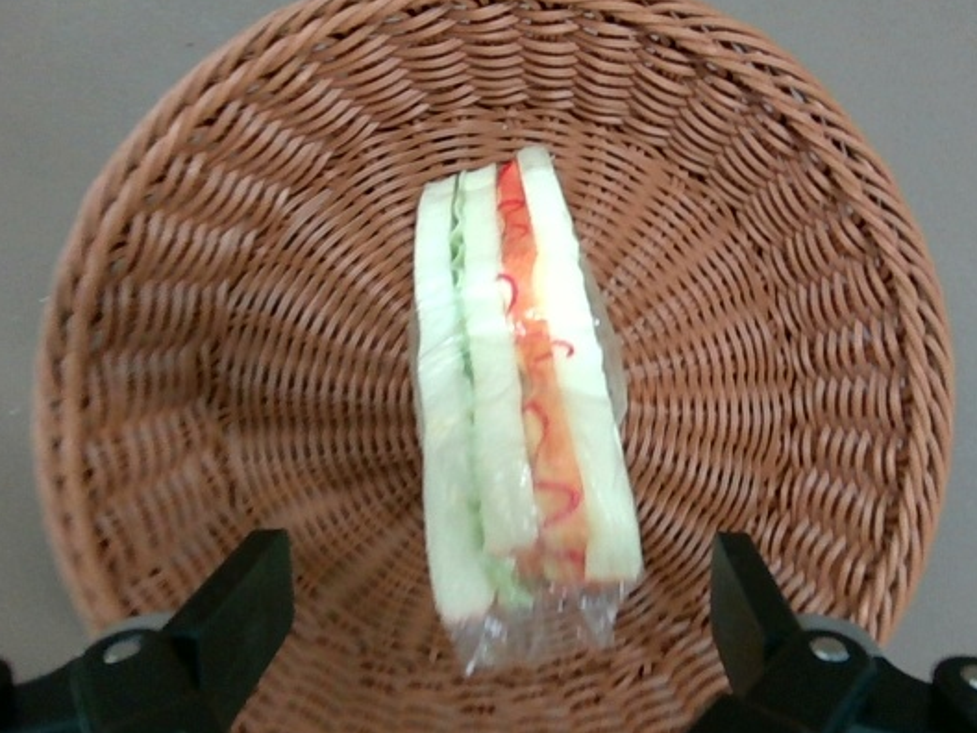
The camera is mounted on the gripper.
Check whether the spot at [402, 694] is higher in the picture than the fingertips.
No.
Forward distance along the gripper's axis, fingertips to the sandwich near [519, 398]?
2 centimetres.
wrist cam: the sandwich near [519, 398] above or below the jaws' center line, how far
3 centimetres up.
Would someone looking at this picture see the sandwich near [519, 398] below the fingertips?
No.
